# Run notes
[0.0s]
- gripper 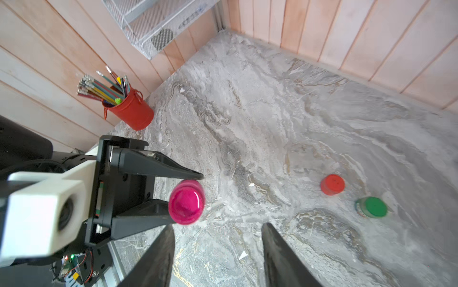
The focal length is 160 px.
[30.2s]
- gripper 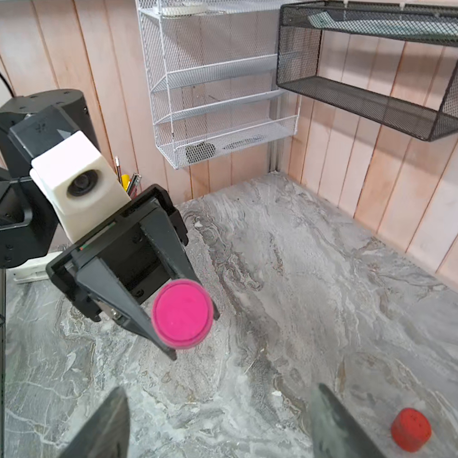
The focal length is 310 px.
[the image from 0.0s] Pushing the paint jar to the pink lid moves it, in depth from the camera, closer
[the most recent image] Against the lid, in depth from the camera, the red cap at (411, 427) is farther.
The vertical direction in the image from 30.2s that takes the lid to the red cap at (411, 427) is down.
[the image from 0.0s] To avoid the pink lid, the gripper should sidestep right.
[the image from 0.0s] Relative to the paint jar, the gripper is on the left.
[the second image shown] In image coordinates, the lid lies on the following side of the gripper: left.
